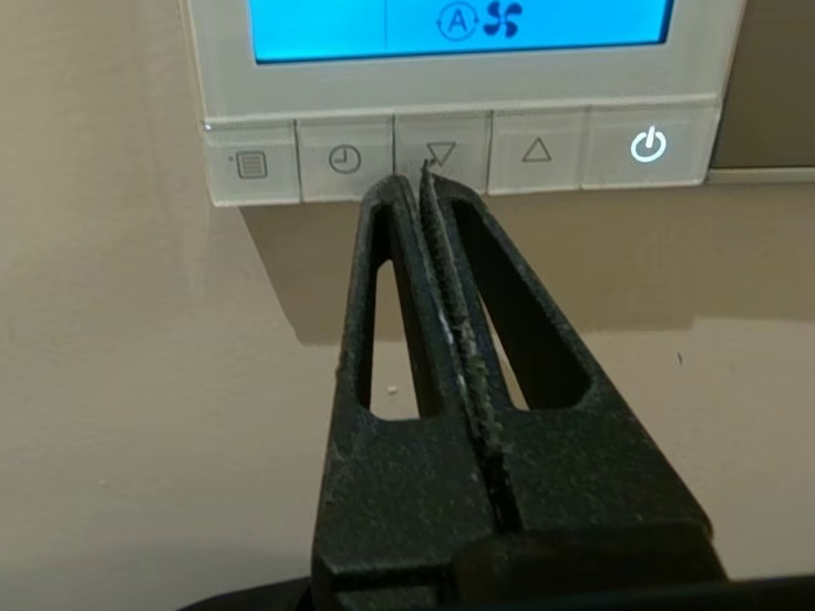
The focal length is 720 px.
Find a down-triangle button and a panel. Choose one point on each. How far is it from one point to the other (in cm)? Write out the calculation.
Down-triangle button: at (442, 155), depth ≈ 11.4 cm
Panel: at (461, 87), depth ≈ 10.9 cm
Difference in the image plane ≈ 1.0 cm
Depth difference = 11.4 − 10.9 = 0.5 cm
Total distance = √(difference in the image plane² + depth difference²) = √(1.0² + 0.5²) = 1.1 cm
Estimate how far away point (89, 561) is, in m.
0.192
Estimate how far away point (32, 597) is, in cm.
19.9
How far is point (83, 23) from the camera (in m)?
0.120
